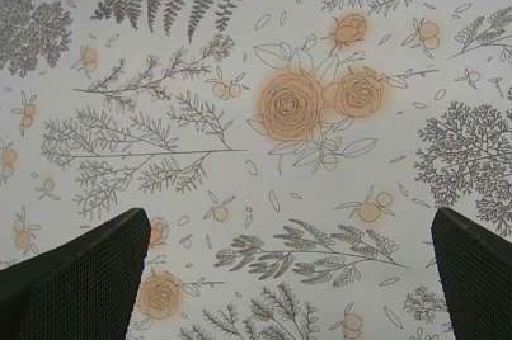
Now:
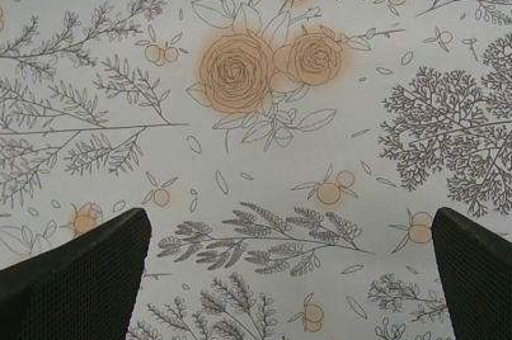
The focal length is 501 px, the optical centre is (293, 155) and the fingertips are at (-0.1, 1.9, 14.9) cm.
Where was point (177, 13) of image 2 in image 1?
[241, 56]
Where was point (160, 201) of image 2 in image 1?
[219, 216]
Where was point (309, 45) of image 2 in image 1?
[354, 83]
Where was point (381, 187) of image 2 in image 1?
[416, 207]
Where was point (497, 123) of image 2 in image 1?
out of view
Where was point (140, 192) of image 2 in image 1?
[202, 208]
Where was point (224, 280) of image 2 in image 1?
[272, 289]
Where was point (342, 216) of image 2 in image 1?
[380, 233]
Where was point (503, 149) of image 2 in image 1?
out of view
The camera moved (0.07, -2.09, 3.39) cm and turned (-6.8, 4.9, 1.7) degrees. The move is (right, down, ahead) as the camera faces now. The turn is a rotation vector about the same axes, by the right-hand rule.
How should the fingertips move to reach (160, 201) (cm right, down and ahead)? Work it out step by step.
Same point in image 1: (219, 216)
Lens distortion: small
Corrected for the turn = (219, 216) rotated by (6.8, -4.9, -1.7) degrees = (176, 160)
Disparity in y = 160 - 201 = -41 px
Pixels from centre = 160 - 155 = 5 px
Depth = (focal length × move down - pixels from centre × move ahead) / disparity = (501 × (-2.09) - 5 × 3.39) / (-41) = (-1047.09 - 16.95) / (-41) = -1064.04 / (-41) = 26.0 cm
Right of the camera = (x - centre x) × depth / focal length = (160 - 293) × 26.0 / 501 = -6.9 cm
Down from the camera = (y - centre y) × depth / focal length = (201 - 155) × 26.0 / 501 = 2.4 cm
From the fingertips = (right, down, depth) - fingertips = (-6.9, 2.4, 26.0) - (-0.1, 1.9, 14.9) = (-6.8, 0.5, 11.1) cm
Would the fingertips close on that exact spot? no
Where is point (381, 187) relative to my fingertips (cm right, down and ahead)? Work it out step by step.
Same point in image 1: (416, 207)
Lens distortion: small
Corrected for the turn = (416, 207) rotated by (6.8, -4.9, -1.7) degrees = (371, 144)
Disparity in y = 144 - 187 = -43 px
Pixels from centre = 144 - 155 = -11 px
Depth = (focal length × move down - pixels from centre × move ahead) / disparity = (501 × (-2.09) - (-11) × 3.39) / (-43) = (-1047.09 - (-37.29)) / (-43) = -1009.8 / (-43) = 23.5 cm
Right of the camera = (x - centre x) × depth / focal length = (381 - 293) × 23.5 / 501 = 4.1 cm
Down from the camera = (y - centre y) × depth / focal length = (187 - 155) × 23.5 / 501 = 1.5 cm
From the fingertips = (right, down, depth) - fingertips = (4.1, 1.5, 23.5) - (-0.1, 1.9, 14.9) = (4.2, -0.4, 8.6) cm
Would the fingertips close on that exact spot? no
